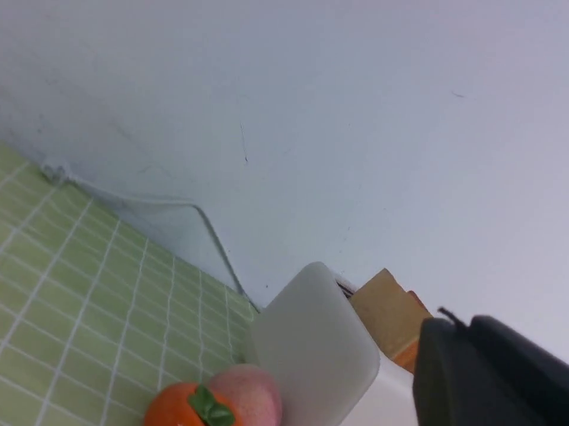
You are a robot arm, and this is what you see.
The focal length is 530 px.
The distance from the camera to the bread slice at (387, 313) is 55 cm.
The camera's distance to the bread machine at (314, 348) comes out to 55 cm.
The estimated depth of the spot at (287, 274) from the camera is 82 cm.
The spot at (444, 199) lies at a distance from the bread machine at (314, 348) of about 36 cm.
